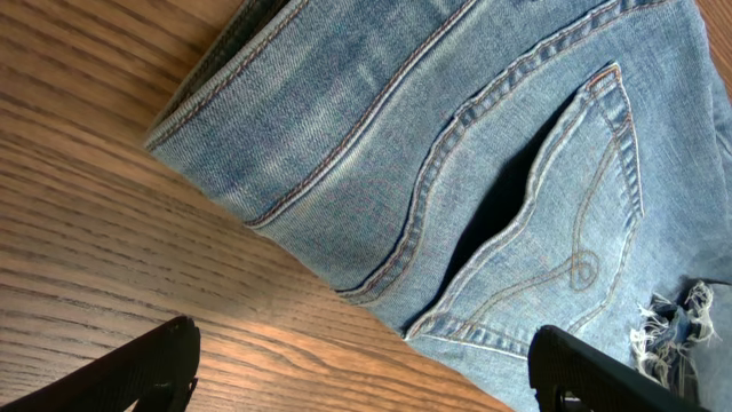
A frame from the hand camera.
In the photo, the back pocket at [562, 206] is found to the right of the gripper.
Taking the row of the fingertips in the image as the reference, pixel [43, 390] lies below it.
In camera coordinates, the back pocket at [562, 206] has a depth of 18 centimetres.
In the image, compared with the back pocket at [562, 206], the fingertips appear lower.
